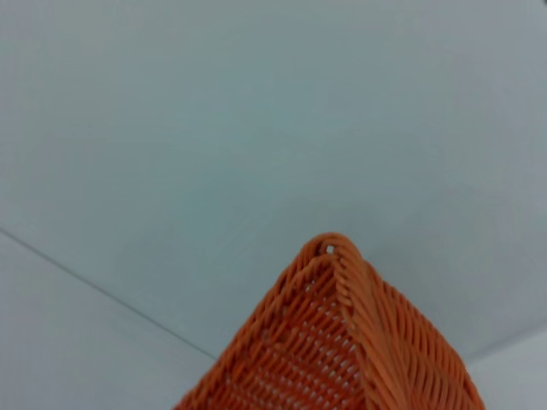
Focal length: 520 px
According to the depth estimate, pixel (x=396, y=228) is 39 cm from the camera.
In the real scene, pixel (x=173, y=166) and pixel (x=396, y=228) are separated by 17 cm, point to point.
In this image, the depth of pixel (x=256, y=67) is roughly 33 cm.
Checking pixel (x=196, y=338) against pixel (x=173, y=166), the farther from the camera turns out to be pixel (x=196, y=338).
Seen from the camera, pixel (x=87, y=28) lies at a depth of 34 cm.
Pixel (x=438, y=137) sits 34 cm from the camera.
